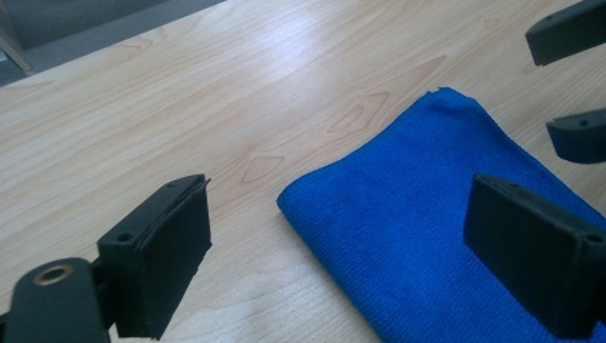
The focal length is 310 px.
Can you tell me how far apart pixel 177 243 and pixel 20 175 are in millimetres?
194

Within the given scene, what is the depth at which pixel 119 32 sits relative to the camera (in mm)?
1217

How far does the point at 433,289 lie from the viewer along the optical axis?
0.155 meters

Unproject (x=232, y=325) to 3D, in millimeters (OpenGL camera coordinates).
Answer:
(-35, -76, -152)

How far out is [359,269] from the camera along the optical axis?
0.150 m

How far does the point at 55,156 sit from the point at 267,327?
0.591 ft

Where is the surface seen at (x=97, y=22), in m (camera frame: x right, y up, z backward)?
(-0.836, 0.608, -1.249)

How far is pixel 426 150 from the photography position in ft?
0.647

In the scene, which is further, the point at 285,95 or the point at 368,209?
the point at 285,95

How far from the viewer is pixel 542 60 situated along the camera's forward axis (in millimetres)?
173

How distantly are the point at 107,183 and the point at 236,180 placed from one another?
8.1 centimetres

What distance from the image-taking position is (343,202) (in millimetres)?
171

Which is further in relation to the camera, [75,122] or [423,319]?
[75,122]

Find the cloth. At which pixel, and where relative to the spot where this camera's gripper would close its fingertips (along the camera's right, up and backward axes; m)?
(442, 220), offset (0.071, -0.021, -0.065)

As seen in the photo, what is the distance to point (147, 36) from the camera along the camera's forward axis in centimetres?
27.4

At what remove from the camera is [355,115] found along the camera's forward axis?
0.741 feet

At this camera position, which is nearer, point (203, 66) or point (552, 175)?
point (552, 175)

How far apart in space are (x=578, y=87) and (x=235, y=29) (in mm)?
288
